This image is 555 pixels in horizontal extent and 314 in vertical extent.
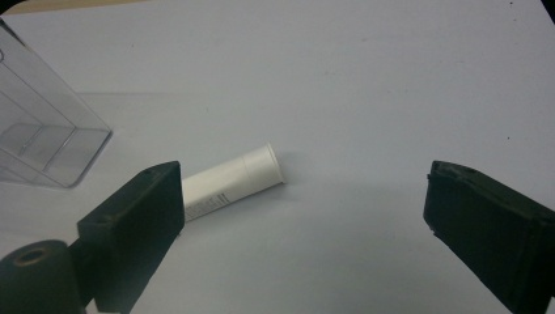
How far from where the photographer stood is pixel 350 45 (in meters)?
0.247

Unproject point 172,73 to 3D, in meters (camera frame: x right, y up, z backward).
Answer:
(-0.102, 0.080, -0.275)

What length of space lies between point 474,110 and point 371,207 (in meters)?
0.099

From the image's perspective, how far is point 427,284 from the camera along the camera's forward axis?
0.134 metres

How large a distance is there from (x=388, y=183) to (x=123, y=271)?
144 mm

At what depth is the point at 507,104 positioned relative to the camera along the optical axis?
183mm

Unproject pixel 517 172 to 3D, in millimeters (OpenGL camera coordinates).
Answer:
(133, -9, -156)

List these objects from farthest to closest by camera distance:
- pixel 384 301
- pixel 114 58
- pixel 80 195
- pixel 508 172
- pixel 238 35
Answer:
1. pixel 114 58
2. pixel 238 35
3. pixel 80 195
4. pixel 508 172
5. pixel 384 301

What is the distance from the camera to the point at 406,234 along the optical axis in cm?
14.8

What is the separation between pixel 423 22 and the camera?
246 mm

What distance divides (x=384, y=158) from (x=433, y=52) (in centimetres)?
11.0

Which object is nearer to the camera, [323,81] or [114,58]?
[323,81]

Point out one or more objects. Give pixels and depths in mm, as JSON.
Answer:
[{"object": "smooth white matt tube", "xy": [229, 182], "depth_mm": 163}]

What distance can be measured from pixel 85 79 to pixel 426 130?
0.330 meters

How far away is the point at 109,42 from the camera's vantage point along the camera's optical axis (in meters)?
0.341

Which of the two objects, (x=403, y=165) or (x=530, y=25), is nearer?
(x=403, y=165)

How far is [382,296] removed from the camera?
134mm

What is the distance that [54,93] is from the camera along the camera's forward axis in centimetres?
19.1
